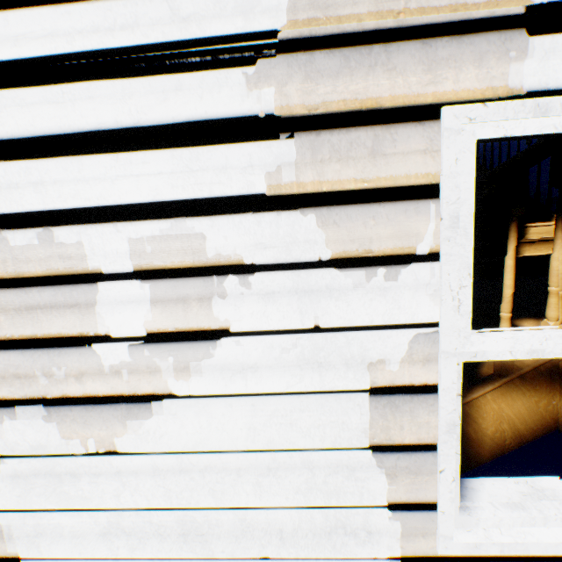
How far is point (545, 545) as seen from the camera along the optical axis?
1045mm

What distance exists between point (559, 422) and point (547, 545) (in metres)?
0.46

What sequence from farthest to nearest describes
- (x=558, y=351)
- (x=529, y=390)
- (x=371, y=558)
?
(x=529, y=390) → (x=371, y=558) → (x=558, y=351)

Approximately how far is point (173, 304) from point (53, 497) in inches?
38.1

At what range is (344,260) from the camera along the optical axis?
96cm

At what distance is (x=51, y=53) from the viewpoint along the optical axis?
2.99 feet

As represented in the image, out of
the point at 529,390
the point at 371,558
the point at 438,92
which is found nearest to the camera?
the point at 438,92

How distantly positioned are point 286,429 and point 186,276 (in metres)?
0.68

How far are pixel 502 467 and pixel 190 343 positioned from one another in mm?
3226

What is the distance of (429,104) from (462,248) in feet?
1.53

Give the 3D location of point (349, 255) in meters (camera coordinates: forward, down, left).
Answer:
(0.95, -0.08, -0.23)

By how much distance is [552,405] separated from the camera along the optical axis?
47.4 inches

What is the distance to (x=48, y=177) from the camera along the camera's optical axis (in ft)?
3.17

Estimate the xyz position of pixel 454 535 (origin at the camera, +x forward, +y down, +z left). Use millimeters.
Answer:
(1085, 982, -670)

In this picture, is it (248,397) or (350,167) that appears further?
(248,397)

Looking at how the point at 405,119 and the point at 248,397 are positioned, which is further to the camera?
the point at 248,397

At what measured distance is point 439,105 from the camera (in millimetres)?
877

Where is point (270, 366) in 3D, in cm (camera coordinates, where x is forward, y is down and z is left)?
(102, 31, 4)

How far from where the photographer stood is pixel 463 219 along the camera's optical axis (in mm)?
912

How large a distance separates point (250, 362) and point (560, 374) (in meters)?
1.30

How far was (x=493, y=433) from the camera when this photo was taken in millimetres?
1234

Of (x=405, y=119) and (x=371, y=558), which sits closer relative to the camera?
(x=405, y=119)

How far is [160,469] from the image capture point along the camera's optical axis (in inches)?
43.2
